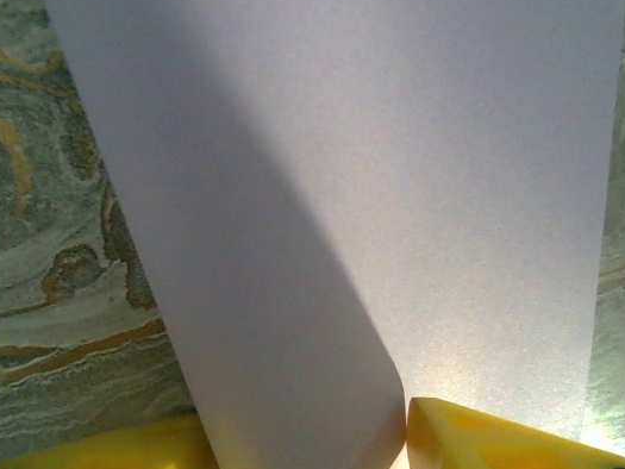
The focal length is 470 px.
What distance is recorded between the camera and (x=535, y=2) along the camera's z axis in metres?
0.078

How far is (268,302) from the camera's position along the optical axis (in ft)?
0.250

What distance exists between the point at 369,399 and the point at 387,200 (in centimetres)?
3.8

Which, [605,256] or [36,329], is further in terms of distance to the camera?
[605,256]

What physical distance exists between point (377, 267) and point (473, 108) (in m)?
0.031

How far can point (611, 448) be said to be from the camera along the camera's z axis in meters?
0.134

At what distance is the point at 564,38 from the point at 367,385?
0.071 metres

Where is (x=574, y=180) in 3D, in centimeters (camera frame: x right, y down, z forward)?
(5.2, -1.1, 9.4)

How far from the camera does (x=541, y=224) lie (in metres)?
0.094

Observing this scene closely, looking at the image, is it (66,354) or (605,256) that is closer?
(66,354)

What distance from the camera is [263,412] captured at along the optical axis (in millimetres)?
79

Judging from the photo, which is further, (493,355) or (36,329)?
(493,355)

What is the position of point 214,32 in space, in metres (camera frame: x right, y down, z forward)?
(-0.013, -0.027, 0.063)

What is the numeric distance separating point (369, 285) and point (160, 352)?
0.126 feet

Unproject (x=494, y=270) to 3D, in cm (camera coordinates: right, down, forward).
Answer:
(3.6, 0.7, 9.4)

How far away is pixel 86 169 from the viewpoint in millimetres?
65

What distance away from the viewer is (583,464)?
64 mm

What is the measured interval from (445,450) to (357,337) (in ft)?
0.079

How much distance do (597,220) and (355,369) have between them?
0.061 metres

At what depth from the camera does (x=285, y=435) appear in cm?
8.1

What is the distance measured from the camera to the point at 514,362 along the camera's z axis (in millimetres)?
105
